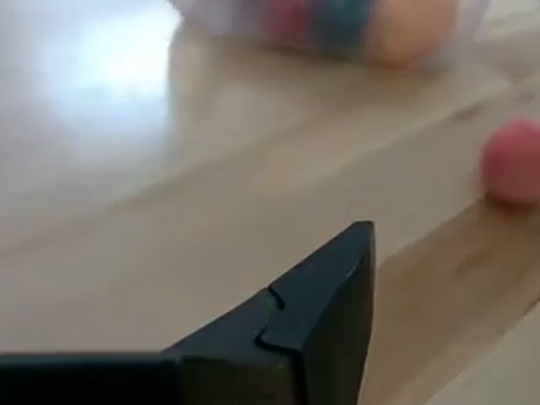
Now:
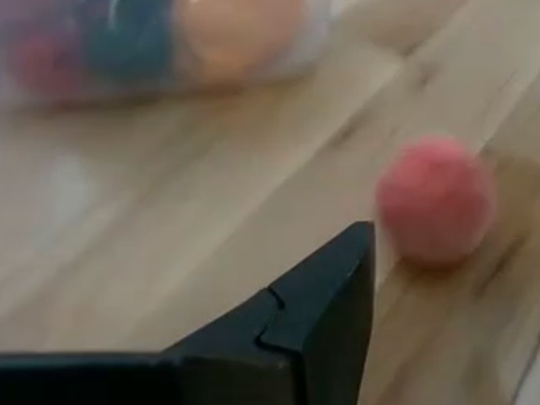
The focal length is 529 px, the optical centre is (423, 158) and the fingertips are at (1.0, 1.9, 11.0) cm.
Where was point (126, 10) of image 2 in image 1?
out of view
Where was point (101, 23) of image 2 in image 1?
[330, 0]
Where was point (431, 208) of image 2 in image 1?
[522, 160]
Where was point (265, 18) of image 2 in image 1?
[428, 27]
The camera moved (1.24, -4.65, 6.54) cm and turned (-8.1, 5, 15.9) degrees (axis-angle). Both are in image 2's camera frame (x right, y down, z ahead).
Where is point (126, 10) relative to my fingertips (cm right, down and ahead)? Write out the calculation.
Same point in image 1: out of view, so can't triangulate
Depth: about 15.4 cm
Right of the camera = (x - centre x) * depth / focal length = (126 - 423) * 15.4 / 529 = -8.6 cm
Down from the camera = (y - centre y) * depth / focal length = (10 - 158) * 15.4 / 529 = -4.3 cm
From the fingertips = (right, down, depth) - fingertips = (-8.6, -4.3, 15.4) - (1.0, 1.9, 11.0) = (-9.6, -6.2, 4.4) cm
Is that point where the fingertips would close? no
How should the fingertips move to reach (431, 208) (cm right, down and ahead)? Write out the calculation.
Same point in image 1: (522, 160)
Lens distortion: small
Corrected for the turn = (522, 160) rotated by (8.1, -5, -15.9) degrees = (463, 65)
Shift in y = 65 - 208 = -143 px
Pixels from centre = 65 - 158 = -93 px
Depth = (focal length * move down - pixels from centre * move ahead) / shift = (529 * (-4.65) - (-93) * 6.54) / (-143) = (-2459.85 - (-608.22)) / (-143) = -1851.63 / (-143) = 12.9 cm
Right of the camera = (x - centre x) * depth / focal length = (431 - 423) * 12.9 / 529 = 0.2 cm
Down from the camera = (y - centre y) * depth / focal length = (208 - 158) * 12.9 / 529 = 1.2 cm
From the fingertips = (right, down, depth) - fingertips = (0.2, 1.2, 12.9) - (1.0, 1.9, 11.0) = (-0.8, -0.7, 1.9) cm
Is that point where the fingertips would close? no
